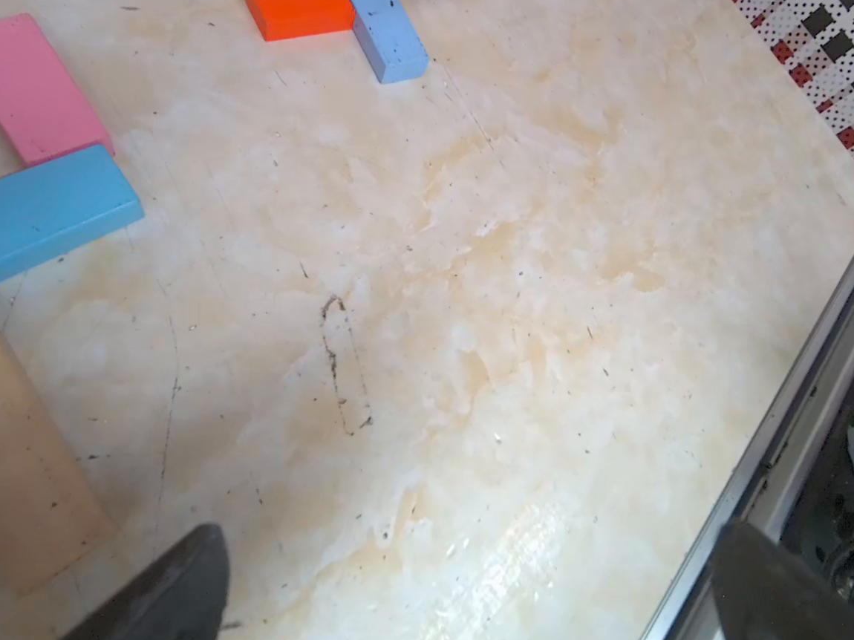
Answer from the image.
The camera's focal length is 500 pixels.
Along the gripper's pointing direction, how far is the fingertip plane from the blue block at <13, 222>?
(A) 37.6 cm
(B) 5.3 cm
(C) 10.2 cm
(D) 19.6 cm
C
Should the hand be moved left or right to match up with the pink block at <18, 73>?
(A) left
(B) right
A
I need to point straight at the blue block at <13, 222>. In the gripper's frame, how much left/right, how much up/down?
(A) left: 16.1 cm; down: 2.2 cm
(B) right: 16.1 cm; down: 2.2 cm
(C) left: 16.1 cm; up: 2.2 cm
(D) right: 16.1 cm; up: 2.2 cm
C
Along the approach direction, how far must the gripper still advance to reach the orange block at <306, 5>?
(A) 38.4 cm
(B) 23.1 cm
B
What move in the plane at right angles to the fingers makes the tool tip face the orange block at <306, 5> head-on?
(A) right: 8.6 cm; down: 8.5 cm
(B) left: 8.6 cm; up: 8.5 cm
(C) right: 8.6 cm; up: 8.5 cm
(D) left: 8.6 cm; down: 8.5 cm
B
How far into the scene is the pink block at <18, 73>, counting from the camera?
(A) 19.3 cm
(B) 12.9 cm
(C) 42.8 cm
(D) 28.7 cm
A
